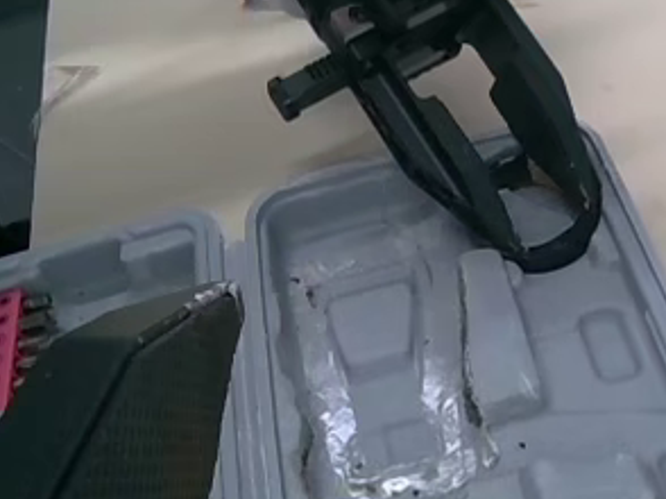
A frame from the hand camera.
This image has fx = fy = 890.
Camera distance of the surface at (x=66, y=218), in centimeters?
34.5 cm
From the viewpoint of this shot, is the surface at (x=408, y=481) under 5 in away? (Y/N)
N
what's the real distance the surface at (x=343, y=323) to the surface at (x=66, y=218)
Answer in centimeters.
12.7 cm
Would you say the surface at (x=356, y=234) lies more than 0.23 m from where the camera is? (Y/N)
Y
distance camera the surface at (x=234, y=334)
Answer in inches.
4.1 in
